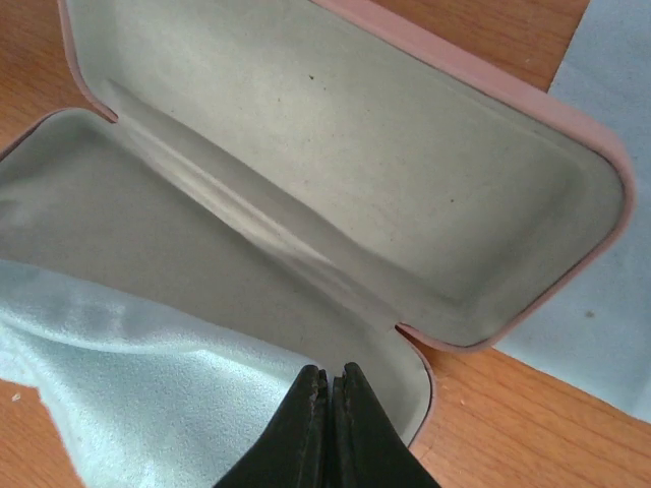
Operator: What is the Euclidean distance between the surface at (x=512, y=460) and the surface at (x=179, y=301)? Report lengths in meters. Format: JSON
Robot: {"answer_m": 0.116}
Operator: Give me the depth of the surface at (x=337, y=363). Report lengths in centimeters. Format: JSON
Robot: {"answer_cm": 11.6}
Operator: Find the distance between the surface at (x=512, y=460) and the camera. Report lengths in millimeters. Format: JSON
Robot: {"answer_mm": 122}
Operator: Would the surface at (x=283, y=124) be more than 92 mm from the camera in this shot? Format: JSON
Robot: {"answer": true}
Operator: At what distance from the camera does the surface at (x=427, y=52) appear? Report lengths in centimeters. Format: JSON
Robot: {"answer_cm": 7.7}
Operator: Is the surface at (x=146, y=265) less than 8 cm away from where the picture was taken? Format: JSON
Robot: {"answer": false}
